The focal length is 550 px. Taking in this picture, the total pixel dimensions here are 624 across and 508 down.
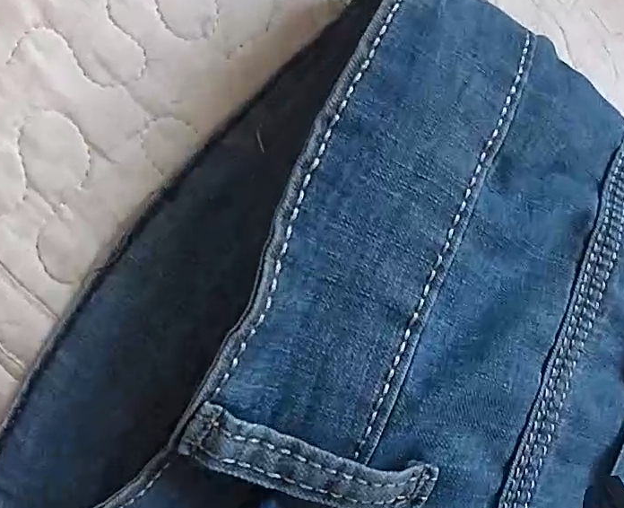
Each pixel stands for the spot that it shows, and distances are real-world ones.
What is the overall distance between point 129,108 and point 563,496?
143mm

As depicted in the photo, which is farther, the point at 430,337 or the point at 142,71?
the point at 142,71

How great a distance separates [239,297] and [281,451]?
3.8 centimetres

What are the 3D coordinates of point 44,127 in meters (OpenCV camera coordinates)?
(-0.066, -0.032, 0.122)

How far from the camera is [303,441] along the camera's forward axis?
0.330 feet

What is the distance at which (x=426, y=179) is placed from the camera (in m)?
0.112

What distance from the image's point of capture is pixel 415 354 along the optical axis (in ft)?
0.352

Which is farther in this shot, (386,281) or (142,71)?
(142,71)

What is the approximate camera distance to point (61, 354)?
11.6cm

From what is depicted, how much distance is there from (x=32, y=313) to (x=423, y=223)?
92mm

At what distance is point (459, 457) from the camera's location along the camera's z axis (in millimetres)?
109

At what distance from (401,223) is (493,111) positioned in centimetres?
3.6

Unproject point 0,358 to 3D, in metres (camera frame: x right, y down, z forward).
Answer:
(-0.077, 0.021, 0.118)

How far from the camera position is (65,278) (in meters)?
0.122

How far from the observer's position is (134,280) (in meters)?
0.121

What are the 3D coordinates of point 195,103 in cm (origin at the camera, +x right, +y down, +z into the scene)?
(-3.0, -3.8, 13.4)

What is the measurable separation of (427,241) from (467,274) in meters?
0.012

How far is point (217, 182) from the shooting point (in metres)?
0.127

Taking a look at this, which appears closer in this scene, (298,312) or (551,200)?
(298,312)

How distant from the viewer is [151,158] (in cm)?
13.0

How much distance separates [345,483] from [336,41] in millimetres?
106
